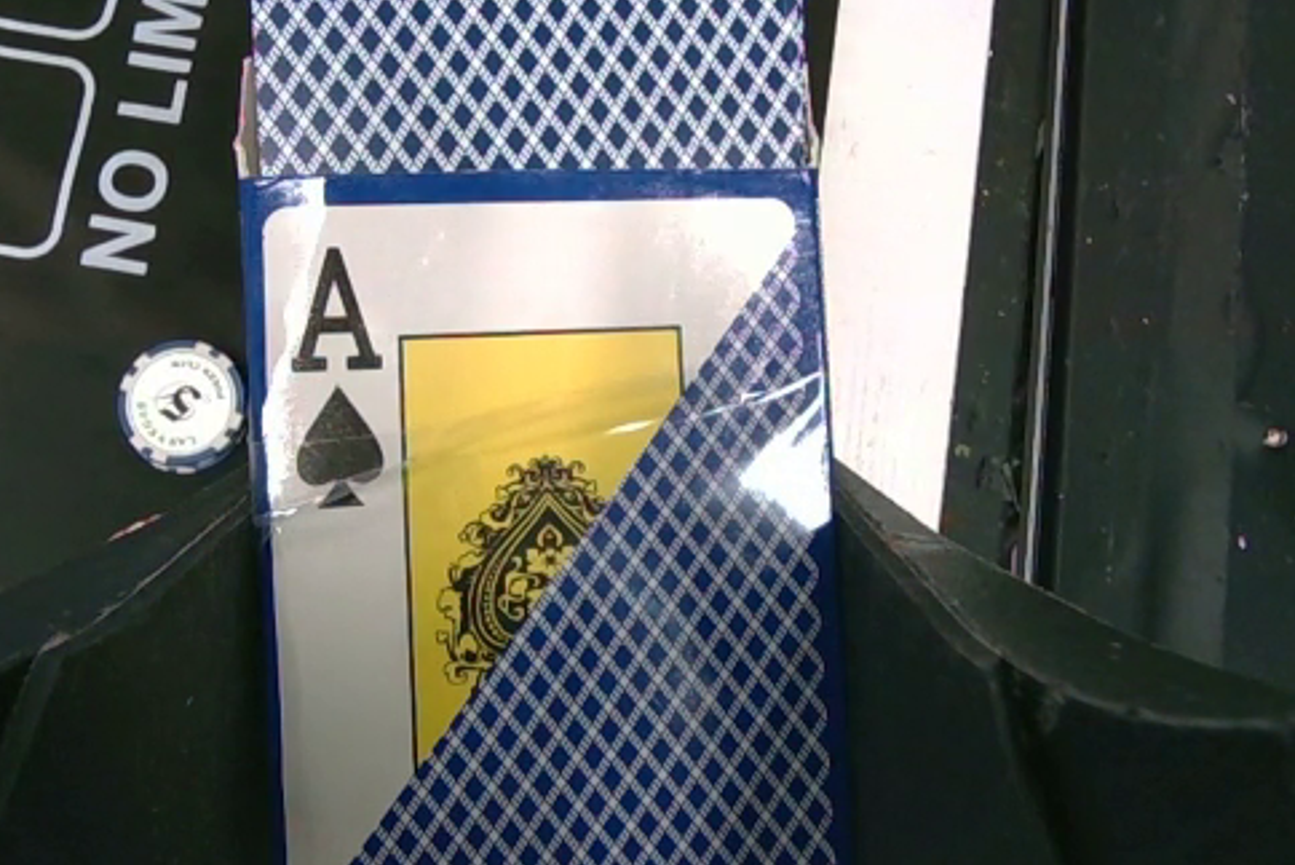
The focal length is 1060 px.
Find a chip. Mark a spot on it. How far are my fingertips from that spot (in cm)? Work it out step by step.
Where the fingertips would meet: at (564, 473), depth ≈ 14.9 cm
Chip: at (180, 395), depth ≈ 33.6 cm
Ahead = object depth − fingertip depth = 33.6 − 14.9 = 18.7 cm
Right of the fingertips ≈ -12.9 cm
Down from the fingertips ≈ -0.3 cm
Distance = √(ahead² + right² + down²) = √(18.7² + (-12.9)² + (-0.3)²) = 22.7 cm
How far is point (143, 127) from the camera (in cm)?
36.1
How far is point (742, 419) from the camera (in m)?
0.119
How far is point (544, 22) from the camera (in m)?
0.122
